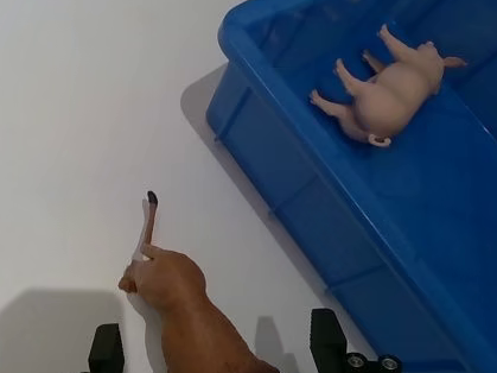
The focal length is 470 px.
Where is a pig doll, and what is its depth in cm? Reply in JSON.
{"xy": [395, 93], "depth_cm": 24.3}
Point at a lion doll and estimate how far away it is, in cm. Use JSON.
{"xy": [199, 342], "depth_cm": 15.6}
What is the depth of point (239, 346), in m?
0.16
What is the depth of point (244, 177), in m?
0.24
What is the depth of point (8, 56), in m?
0.23
